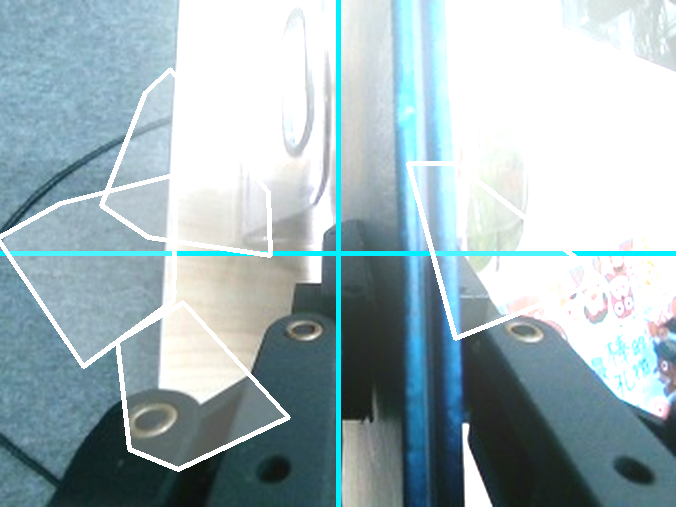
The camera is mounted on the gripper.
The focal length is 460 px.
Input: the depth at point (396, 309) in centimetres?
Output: ~7 centimeters
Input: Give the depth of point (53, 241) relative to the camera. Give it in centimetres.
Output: ~86 centimeters
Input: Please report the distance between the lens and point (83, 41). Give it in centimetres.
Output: ~92 centimeters
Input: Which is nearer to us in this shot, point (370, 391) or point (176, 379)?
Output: point (370, 391)
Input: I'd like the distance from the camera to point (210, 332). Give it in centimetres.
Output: ~33 centimeters
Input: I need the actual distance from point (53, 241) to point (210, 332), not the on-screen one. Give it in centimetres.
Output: ~70 centimeters
